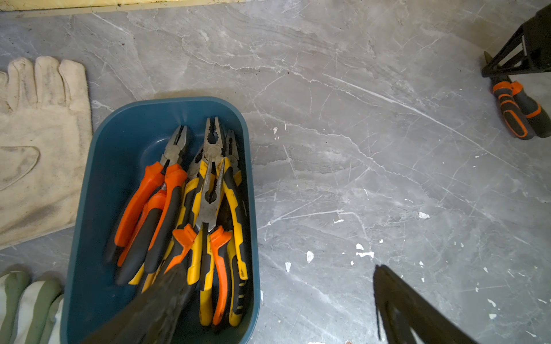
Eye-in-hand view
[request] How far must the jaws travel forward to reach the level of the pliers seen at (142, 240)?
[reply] 76 millimetres
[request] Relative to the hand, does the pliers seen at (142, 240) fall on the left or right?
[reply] left
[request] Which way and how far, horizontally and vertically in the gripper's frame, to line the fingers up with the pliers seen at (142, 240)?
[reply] left 133 millimetres; down 59 millimetres
